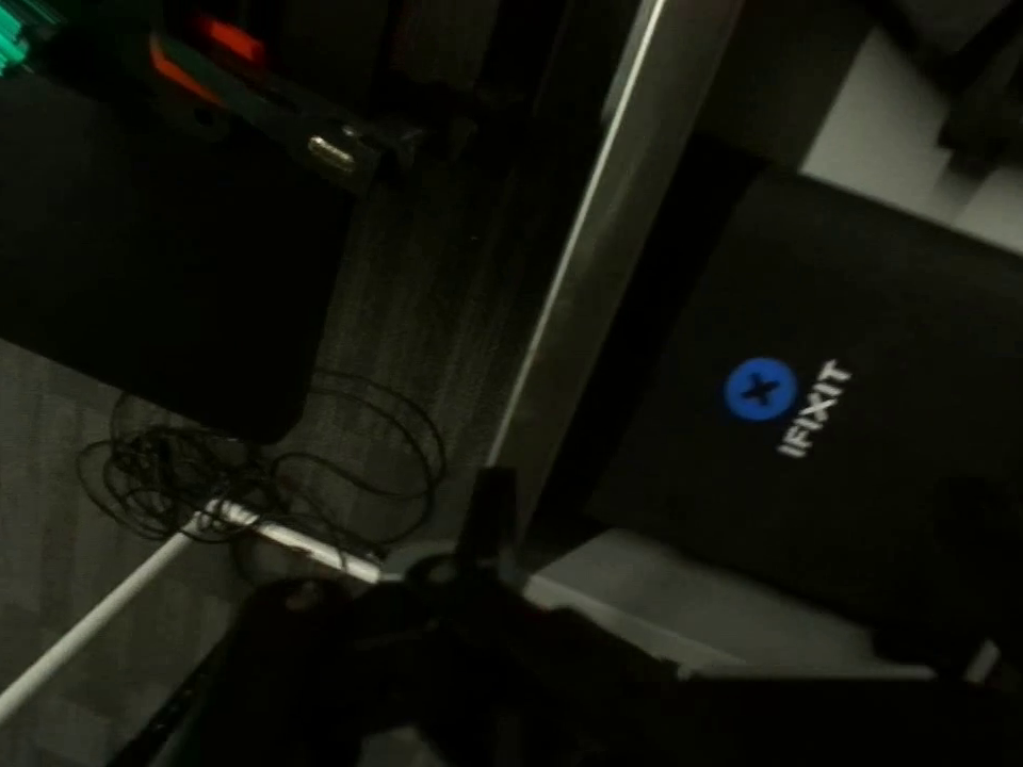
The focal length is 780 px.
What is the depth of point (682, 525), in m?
0.270
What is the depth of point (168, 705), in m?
1.372
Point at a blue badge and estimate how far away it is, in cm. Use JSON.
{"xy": [762, 385], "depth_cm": 24.7}
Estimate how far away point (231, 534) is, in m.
1.470
